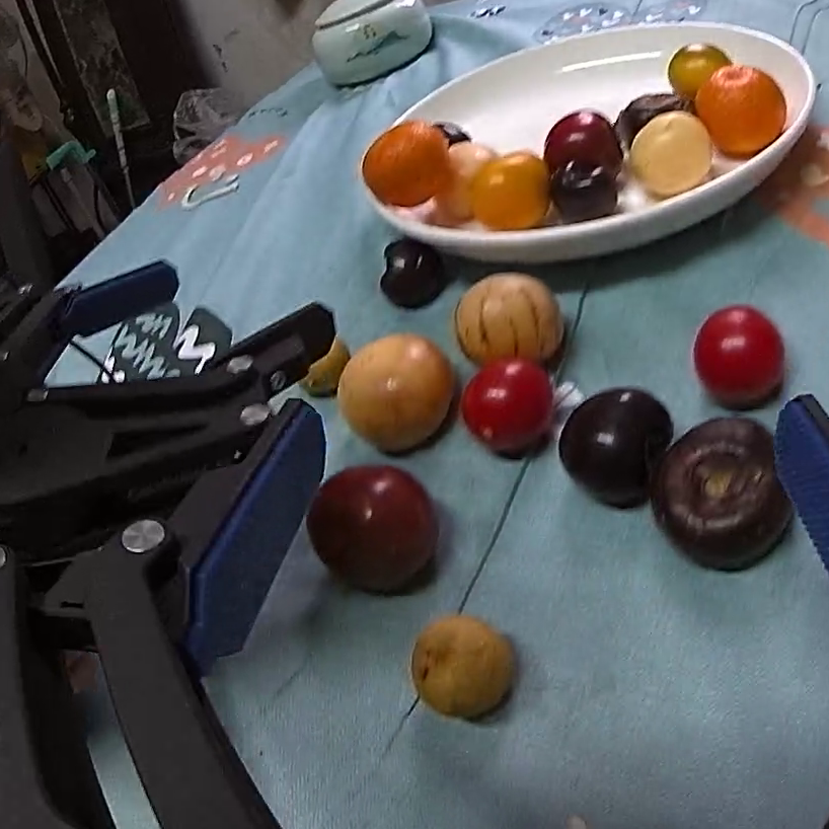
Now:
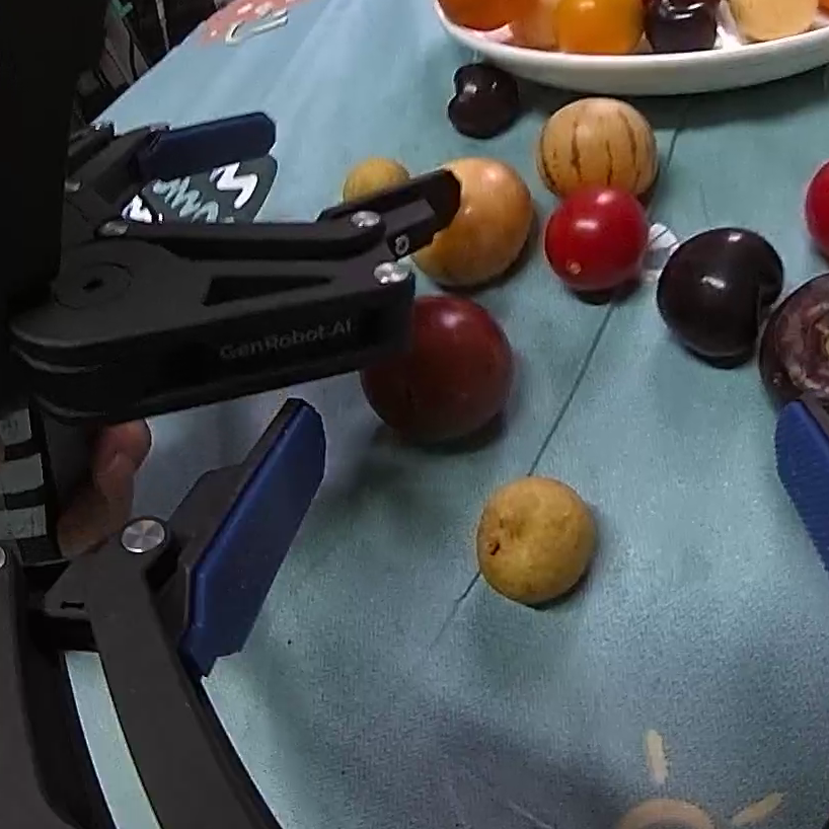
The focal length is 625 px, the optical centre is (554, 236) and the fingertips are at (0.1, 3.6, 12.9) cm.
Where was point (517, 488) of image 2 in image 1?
[441, 623]
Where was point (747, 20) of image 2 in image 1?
[646, 178]
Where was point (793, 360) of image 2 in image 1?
[677, 501]
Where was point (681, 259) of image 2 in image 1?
[577, 421]
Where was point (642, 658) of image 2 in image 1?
[563, 759]
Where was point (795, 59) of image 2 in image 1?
[691, 212]
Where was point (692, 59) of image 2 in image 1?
[593, 227]
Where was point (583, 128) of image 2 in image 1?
[489, 306]
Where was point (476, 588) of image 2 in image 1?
[418, 707]
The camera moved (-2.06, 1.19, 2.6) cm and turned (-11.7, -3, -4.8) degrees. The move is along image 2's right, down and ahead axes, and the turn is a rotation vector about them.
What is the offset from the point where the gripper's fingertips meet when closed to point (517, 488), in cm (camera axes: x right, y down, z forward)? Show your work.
Match in image 1: (441, 623)
Lens distortion: too large to triangulate
Depth ≈ 12.9 cm
Right of the camera ≈ -0.8 cm
Down from the camera ≈ 5.5 cm
Offset = (right, down, depth) - fingertips = (-0.8, 5.5, 12.9) - (0.1, 3.6, 12.9) = (-0.9, 1.9, 0.0) cm
Is that point where the fingertips would close? no
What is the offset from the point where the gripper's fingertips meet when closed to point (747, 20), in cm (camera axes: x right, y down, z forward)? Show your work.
Match in image 1: (646, 178)
Lens distortion: too large to triangulate
Depth ≈ 24.4 cm
Right of the camera ≈ 8.1 cm
Down from the camera ≈ -9.1 cm
Offset = (right, down, depth) - fingertips = (8.1, -9.1, 24.4) - (0.1, 3.6, 12.9) = (8.0, -12.7, 11.5) cm
Is that point where the fingertips would close? no
